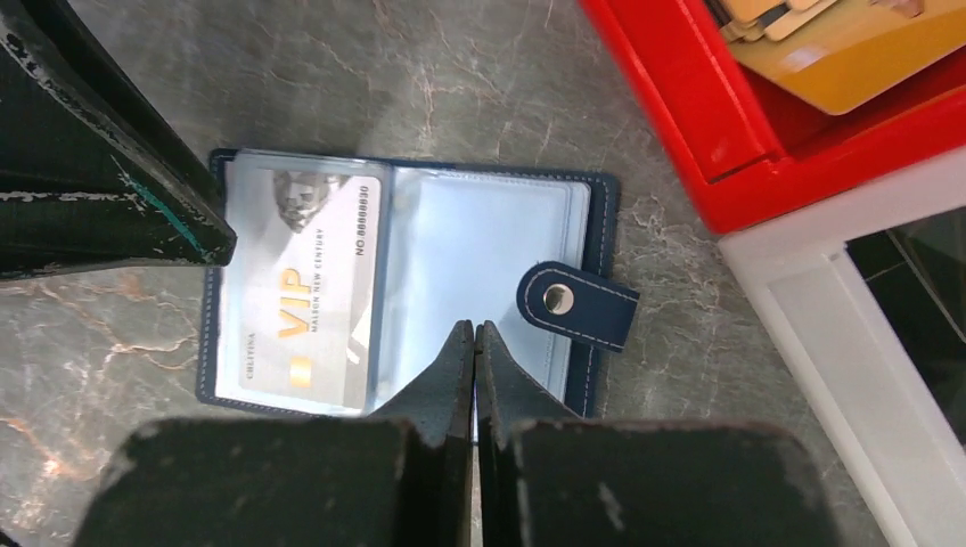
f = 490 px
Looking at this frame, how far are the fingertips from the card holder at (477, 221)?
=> 0.048 meters
